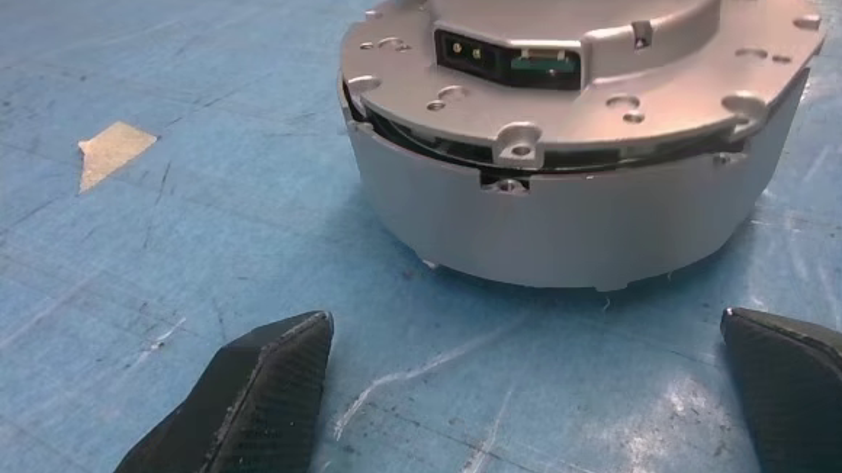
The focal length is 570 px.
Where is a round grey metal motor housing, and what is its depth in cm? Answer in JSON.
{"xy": [579, 202], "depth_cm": 8.9}
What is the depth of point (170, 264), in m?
0.14
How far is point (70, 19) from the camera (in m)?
0.27
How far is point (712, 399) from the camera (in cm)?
9.8
